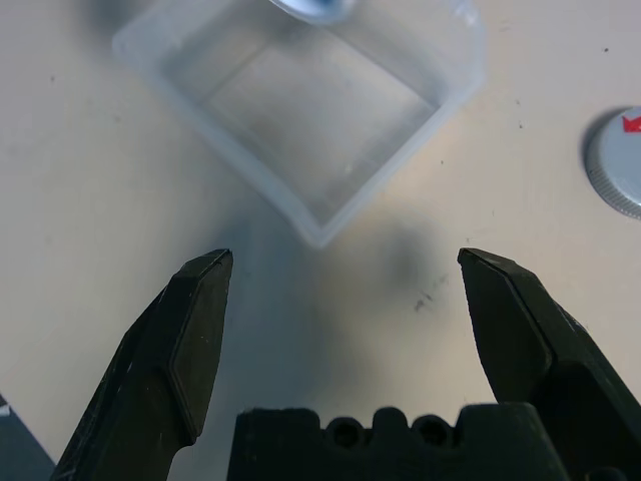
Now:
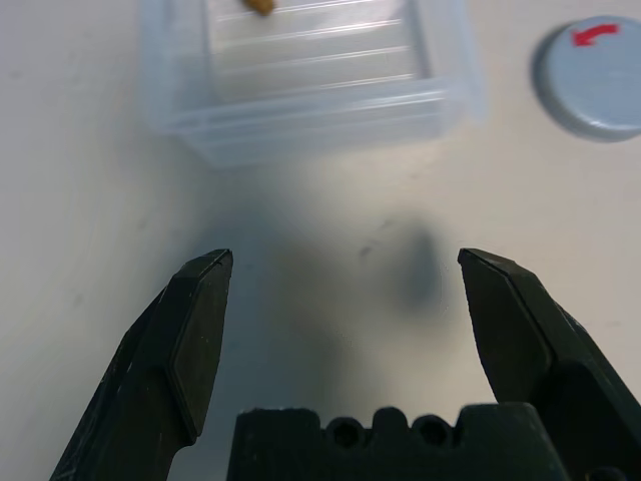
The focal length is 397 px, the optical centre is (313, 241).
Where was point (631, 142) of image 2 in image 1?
out of view
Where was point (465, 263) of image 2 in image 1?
on the gripper
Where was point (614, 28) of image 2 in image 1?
out of view
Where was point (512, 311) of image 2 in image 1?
on the gripper
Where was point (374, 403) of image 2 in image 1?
hidden
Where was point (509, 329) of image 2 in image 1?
on the gripper
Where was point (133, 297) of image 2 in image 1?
hidden
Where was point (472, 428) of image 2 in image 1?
on the gripper
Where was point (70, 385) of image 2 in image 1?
hidden
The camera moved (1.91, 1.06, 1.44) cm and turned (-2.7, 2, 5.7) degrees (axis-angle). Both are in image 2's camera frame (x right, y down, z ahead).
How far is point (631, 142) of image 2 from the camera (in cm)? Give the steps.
Same point in image 1: out of view, so can't triangulate
Estimated depth ≈ 16.1 cm
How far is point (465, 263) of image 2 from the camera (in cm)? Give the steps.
Same point in image 1: it moves with the camera, so can't triangulate
Estimated depth ≈ 12.4 cm
